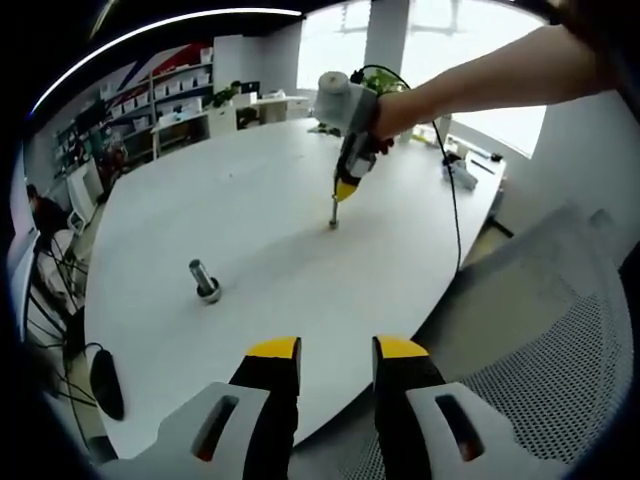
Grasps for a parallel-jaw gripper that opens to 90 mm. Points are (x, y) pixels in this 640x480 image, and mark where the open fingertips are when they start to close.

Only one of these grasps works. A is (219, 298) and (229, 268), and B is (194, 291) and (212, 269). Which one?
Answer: B

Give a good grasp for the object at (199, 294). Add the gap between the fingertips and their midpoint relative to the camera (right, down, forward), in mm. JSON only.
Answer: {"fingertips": [[187, 295], [218, 264]], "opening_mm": 65, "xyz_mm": [-175, 47, 243]}

